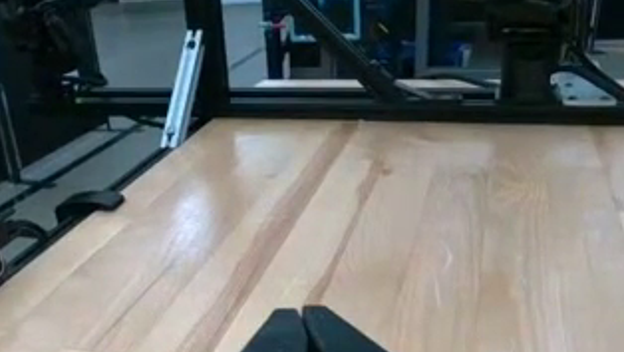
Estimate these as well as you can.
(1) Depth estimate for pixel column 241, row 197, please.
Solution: 56.9 cm
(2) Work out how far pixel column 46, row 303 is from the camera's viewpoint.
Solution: 41.5 cm
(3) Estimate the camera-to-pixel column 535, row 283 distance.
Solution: 42.0 cm
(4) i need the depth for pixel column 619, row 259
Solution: 44.5 cm
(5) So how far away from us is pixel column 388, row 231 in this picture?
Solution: 49.6 cm
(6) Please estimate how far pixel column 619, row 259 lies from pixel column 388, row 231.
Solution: 15.3 cm
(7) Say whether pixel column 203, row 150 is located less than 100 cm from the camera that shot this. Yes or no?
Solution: Yes
